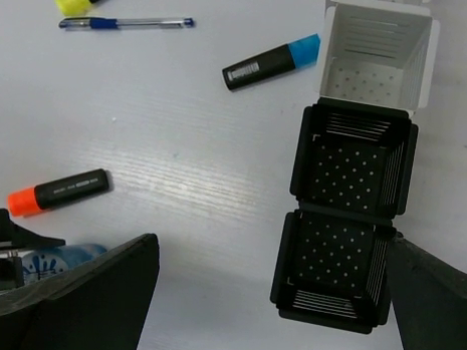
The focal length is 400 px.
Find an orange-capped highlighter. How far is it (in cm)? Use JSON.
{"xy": [61, 192], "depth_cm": 40.5}
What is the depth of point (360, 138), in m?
0.38
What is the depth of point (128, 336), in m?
0.12
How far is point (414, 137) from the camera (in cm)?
28.9
